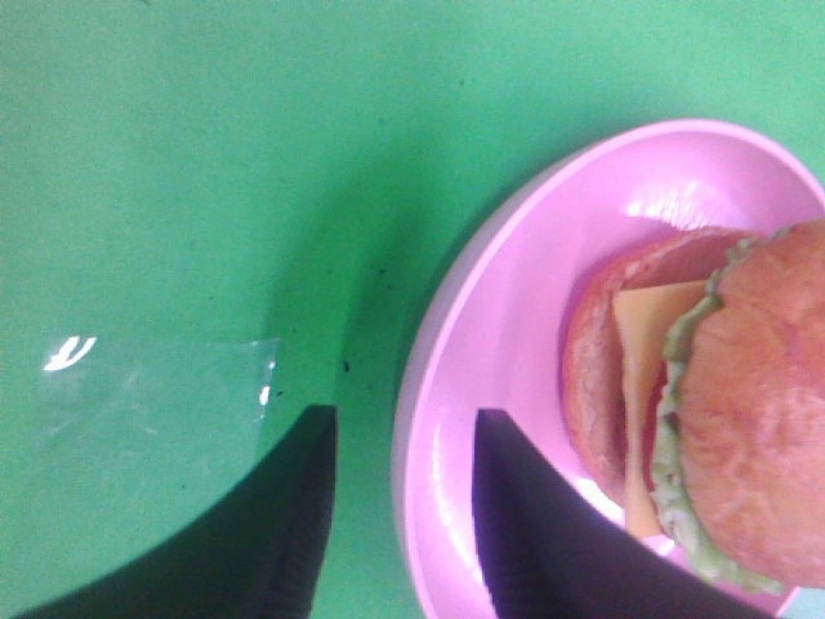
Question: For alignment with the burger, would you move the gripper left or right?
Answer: right

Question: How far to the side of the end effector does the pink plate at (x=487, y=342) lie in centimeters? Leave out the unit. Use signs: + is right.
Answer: +2.2

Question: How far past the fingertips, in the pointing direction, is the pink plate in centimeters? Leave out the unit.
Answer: 9.5

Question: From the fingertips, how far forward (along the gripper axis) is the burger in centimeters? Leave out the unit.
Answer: 6.0

